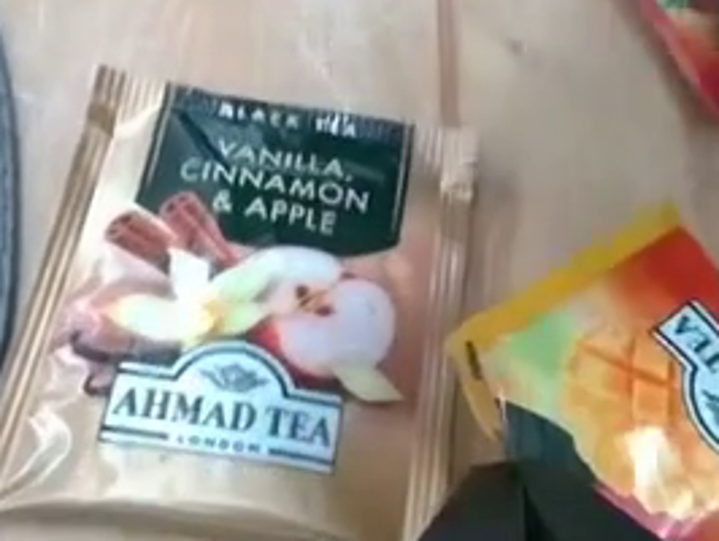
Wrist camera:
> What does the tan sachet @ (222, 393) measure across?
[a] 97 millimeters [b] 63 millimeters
b
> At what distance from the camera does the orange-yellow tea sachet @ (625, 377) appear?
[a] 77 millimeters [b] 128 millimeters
b
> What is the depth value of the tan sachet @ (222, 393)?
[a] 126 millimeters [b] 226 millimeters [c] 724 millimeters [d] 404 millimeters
a
